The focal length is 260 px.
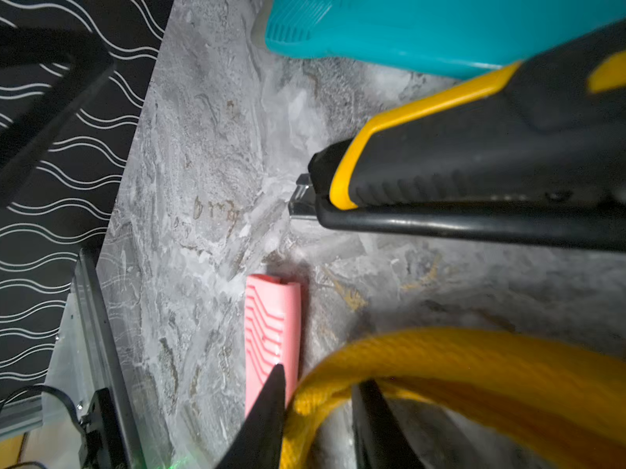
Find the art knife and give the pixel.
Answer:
[527,162]

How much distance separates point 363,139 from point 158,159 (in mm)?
222

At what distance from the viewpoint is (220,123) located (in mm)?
180

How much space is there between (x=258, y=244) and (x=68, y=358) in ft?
1.294

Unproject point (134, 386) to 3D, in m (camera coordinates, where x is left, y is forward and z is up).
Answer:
(0.155, 0.237, -0.123)

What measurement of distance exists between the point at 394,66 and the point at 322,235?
0.069 m

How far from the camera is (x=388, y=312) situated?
3.82 inches

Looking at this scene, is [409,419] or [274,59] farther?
[274,59]

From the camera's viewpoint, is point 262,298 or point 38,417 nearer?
point 262,298

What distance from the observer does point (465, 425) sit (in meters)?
0.080

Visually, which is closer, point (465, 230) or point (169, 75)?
point (465, 230)

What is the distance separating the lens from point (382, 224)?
0.087m

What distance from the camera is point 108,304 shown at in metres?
0.299

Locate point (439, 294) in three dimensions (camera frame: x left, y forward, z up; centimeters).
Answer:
(-4.3, 8.6, -1.9)

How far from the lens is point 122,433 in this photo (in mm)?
242

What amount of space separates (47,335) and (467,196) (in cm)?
59.0

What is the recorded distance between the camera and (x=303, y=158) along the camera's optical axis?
13.0cm

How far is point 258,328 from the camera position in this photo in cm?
12.6
